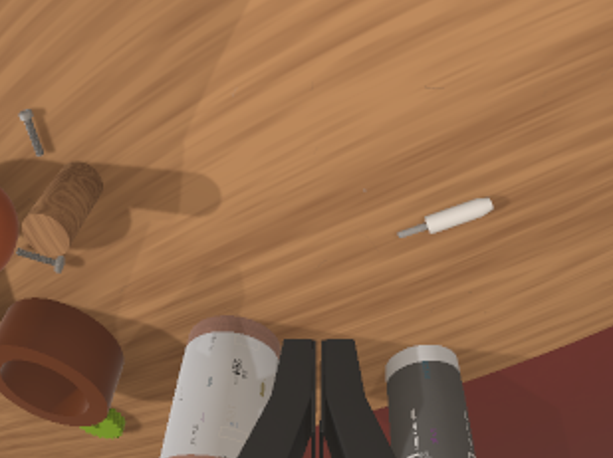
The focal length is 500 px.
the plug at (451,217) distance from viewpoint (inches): 10.6
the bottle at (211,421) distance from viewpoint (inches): 10.7
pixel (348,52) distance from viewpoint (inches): 8.8
